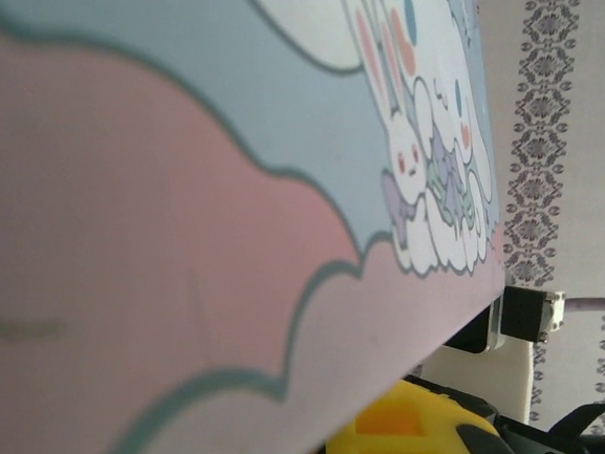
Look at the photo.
In camera coordinates, the point at (512, 415) has a depth of 18 cm.
In camera coordinates, the point at (527, 325) has a depth of 18 cm.
In camera coordinates, the point at (392, 409) has a depth of 7 cm.
In camera coordinates, the point at (573, 188) has a depth of 58 cm.
In camera coordinates, the point at (495, 362) has a depth of 19 cm.
In camera coordinates, the point at (489, 338) has a depth of 18 cm.
